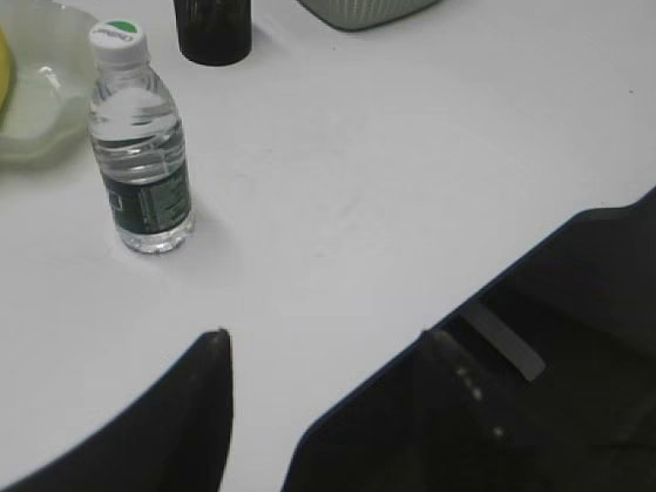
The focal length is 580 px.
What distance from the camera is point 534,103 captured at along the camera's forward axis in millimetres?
598

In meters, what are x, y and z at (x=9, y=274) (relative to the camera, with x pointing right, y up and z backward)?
(-0.229, -0.020, -0.413)

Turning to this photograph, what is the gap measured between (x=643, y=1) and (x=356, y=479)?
0.860 m

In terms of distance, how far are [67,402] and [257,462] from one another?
0.406ft

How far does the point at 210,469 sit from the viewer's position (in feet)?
0.337

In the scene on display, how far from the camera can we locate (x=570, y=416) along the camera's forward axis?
3.859ft

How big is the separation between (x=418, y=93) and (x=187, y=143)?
9.55 inches

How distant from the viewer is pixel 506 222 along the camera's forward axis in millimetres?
491

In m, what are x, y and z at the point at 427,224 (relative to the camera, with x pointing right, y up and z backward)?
(0.083, 0.018, -0.480)

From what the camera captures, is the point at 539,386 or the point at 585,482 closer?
the point at 585,482

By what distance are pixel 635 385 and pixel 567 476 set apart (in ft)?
4.370

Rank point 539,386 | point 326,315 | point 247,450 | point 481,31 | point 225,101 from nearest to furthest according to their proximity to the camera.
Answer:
1. point 247,450
2. point 326,315
3. point 225,101
4. point 481,31
5. point 539,386

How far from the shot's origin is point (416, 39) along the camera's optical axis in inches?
25.78

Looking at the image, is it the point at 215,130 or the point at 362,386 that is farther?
the point at 215,130

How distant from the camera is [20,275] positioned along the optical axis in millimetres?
413

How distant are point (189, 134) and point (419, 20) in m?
0.329

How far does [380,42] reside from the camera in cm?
64.5

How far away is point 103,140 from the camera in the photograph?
1.152 ft

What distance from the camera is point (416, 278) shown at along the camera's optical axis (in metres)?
0.445

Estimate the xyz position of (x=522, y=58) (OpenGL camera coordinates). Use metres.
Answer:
(0.218, 0.211, -0.649)

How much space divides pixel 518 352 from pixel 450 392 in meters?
1.174

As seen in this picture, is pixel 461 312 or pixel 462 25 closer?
pixel 461 312

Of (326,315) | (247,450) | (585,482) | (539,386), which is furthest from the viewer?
(539,386)
